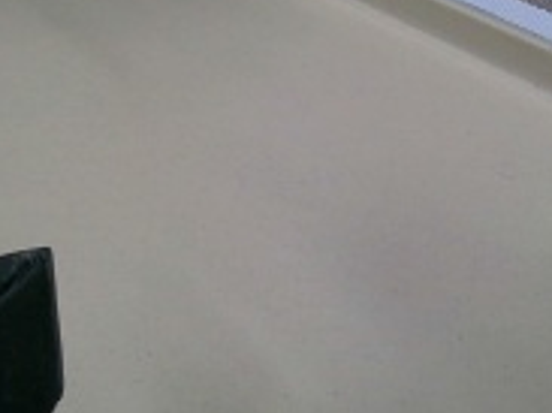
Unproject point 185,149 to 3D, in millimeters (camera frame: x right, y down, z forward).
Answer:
(-27, -17, 203)

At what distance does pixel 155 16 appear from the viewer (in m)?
0.253

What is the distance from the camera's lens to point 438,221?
17.1 centimetres

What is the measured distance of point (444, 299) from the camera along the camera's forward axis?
0.156m

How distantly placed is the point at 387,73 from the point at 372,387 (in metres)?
0.108

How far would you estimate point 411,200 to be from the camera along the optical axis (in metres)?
0.177

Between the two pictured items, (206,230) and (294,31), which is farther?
(294,31)

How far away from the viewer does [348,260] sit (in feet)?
0.551

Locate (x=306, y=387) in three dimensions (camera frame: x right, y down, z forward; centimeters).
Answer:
(0.7, 4.1, 14.7)

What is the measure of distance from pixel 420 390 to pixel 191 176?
92 millimetres

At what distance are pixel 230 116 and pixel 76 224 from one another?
5.8 centimetres

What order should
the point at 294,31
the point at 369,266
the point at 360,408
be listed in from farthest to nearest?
1. the point at 294,31
2. the point at 369,266
3. the point at 360,408

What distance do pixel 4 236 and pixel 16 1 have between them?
128 mm

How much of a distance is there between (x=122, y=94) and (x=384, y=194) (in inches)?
3.92

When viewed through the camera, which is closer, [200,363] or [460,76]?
[200,363]

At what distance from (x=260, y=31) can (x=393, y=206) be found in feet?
0.308

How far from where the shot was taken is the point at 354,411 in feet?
0.466

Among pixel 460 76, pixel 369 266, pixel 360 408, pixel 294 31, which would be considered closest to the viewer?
pixel 360 408

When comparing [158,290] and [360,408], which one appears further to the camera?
[158,290]

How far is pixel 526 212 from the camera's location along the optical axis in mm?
168

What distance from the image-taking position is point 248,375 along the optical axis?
15.2 cm

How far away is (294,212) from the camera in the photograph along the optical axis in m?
0.181

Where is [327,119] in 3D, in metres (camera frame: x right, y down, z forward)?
(0.016, -0.027, 0.202)
